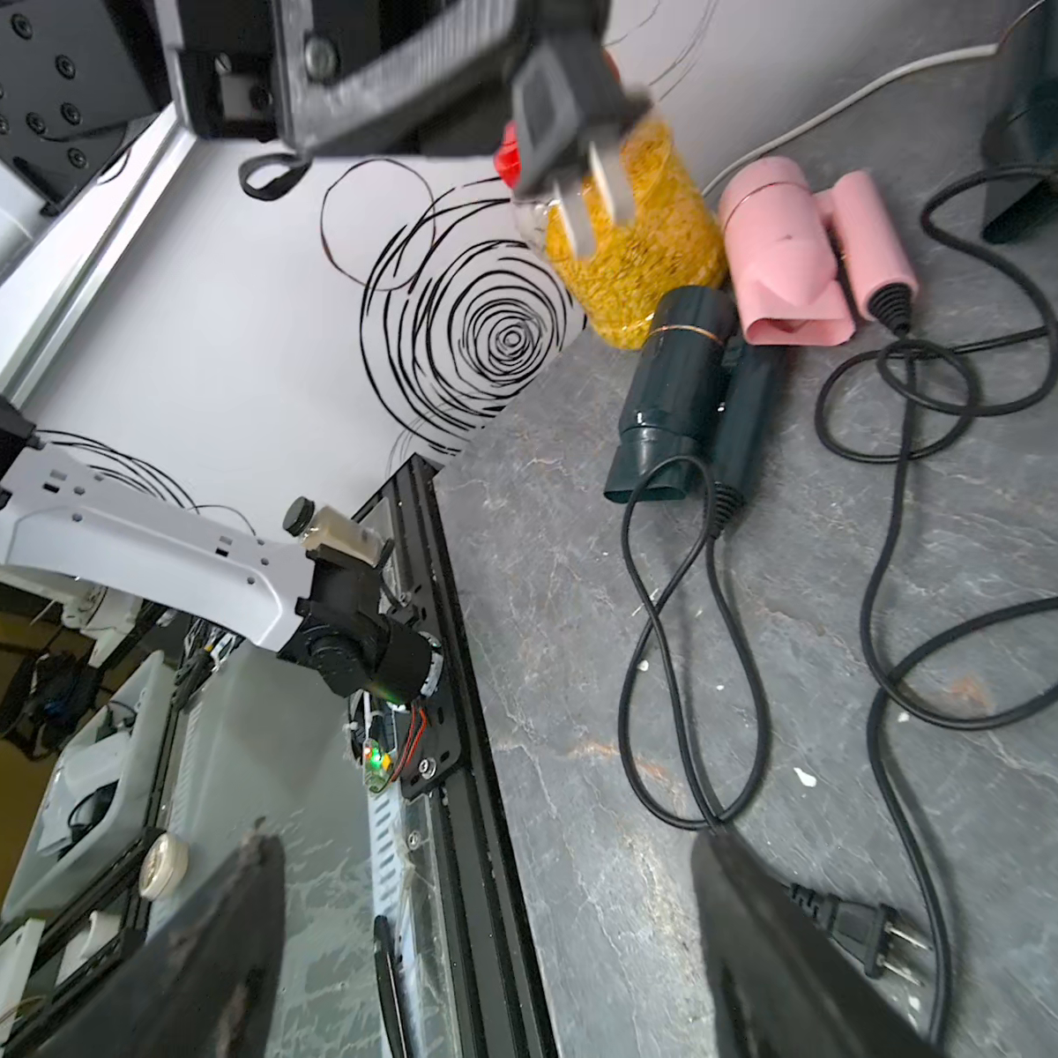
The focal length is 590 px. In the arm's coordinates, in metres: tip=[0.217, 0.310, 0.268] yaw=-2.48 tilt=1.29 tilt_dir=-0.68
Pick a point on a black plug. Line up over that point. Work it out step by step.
Black plug: pixel (861, 927)
Going straight down, the gripper lands at: (884, 1019)
Gap right in the image ≈ 0.007 m (measured in the arm's xy plane; from this camera angle, the point appears left of the landing spot)
Gap up in the image ≈ 0.028 m
Image right, in the arm's axes = (cos(yaw), sin(yaw)) = (cos(-2.48), sin(-2.48)) = (-0.789, -0.614)
Image up, in the arm's axes = (-sin(yaw), cos(yaw)) = (0.614, -0.789)
Move = gap right × image right + gap up × image up = 0.007 × (-0.789, -0.614) + 0.028 × (0.614, -0.789) = (0.012, -0.026) m
Target = tip + move = (0.217, 0.310) + (0.012, -0.026) = (0.229, 0.284) m
Distance to move = √(0.012² + (-0.026)²) = 0.029 m
Lined up before the move (within 0.02 m)? 0.029 ≥ 0.02, so no
